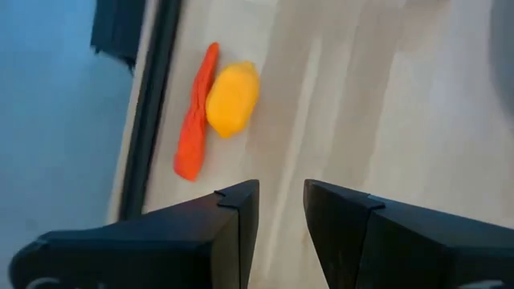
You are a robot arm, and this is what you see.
> How wide must the gripper open to fit around the yellow lemon?
Options: 81 mm | 25 mm | 145 mm | 45 mm
45 mm
> What's the span of the yellow lemon along its longest direction?
Options: 76 mm | 10 mm | 39 mm | 20 mm
76 mm
> please estimate depth for the orange-red carrot
Options: 376 mm | 263 mm
263 mm
> Give me the range from the camera to the yellow lemon.
Options: 250 mm | 469 mm
250 mm
